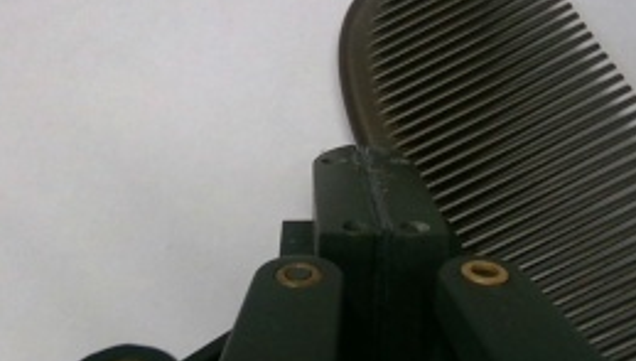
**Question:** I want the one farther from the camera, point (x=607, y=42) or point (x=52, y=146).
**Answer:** point (x=52, y=146)

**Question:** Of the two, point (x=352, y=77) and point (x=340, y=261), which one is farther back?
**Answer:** point (x=352, y=77)

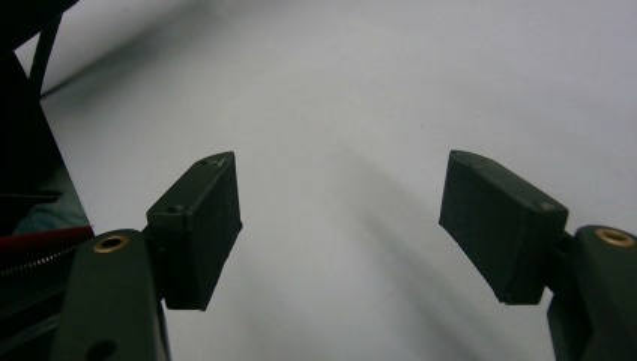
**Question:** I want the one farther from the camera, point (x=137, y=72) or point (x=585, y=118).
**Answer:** point (x=137, y=72)

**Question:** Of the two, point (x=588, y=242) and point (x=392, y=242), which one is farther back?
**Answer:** point (x=392, y=242)

